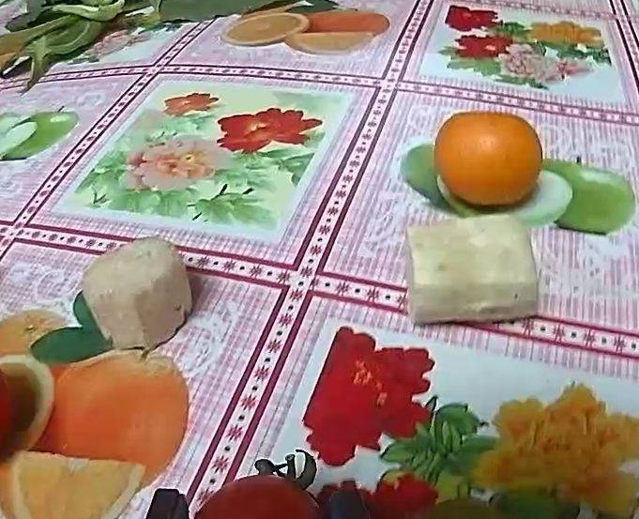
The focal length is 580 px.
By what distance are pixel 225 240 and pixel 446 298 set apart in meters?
0.079

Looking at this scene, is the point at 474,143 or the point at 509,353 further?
the point at 474,143

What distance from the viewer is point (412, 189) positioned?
0.202 meters

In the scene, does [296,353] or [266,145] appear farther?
[266,145]

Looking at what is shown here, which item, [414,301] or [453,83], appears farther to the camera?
[453,83]

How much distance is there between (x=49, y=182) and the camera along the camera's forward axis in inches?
8.96

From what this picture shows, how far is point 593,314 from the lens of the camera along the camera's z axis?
156mm

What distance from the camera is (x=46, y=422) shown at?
0.148 metres

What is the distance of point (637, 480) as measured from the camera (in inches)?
4.70

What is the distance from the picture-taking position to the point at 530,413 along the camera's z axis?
138 millimetres

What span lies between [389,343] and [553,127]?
12.9cm

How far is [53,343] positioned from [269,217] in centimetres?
8.3

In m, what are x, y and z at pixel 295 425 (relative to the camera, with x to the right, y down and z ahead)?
(-0.006, 0.042, 0.143)

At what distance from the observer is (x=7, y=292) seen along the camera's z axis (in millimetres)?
186

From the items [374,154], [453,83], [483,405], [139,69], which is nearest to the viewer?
[483,405]

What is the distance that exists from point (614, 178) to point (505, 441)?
0.119 m

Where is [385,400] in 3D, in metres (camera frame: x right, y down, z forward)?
(0.017, 0.036, 0.146)

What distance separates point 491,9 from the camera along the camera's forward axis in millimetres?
312

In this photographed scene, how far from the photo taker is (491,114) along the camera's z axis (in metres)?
0.177

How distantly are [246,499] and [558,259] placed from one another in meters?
0.123

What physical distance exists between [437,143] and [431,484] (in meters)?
0.109

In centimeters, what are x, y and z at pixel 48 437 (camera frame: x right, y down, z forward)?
(-7.6, 4.9, 14.4)

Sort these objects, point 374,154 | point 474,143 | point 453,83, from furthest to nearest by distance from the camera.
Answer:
1. point 453,83
2. point 374,154
3. point 474,143
